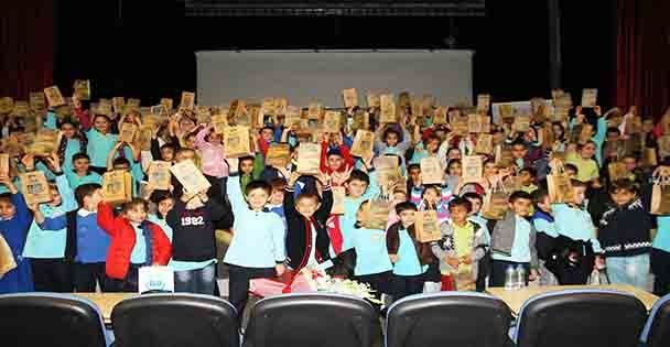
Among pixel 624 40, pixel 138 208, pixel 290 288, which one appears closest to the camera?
pixel 290 288

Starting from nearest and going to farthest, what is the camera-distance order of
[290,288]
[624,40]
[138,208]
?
[290,288], [138,208], [624,40]

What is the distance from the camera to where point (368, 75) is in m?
11.8

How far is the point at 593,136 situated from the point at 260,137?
12.5 ft

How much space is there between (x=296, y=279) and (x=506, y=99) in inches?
344

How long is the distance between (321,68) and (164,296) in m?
9.40

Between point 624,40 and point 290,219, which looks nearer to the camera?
point 290,219

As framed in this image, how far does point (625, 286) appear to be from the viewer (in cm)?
391

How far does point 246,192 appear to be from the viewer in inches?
194

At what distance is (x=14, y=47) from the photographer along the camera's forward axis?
10.2 meters

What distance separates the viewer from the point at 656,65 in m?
9.48

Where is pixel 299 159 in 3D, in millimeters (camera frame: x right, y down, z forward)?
(-253, -101, 4949)

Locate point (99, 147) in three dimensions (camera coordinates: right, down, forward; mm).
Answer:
(-2468, -277, 7363)

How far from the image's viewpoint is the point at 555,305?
2.78 m

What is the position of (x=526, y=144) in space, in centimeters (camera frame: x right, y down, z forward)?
(206, -31, 758)

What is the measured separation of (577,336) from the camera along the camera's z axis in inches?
112

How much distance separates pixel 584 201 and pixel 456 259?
4.81 feet

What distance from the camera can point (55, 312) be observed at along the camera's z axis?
2.69 metres

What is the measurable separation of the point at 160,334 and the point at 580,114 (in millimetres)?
6694

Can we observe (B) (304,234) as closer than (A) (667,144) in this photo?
Yes

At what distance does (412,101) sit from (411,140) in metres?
1.07

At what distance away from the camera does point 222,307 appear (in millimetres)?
2721

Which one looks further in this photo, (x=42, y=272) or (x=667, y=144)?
(x=667, y=144)
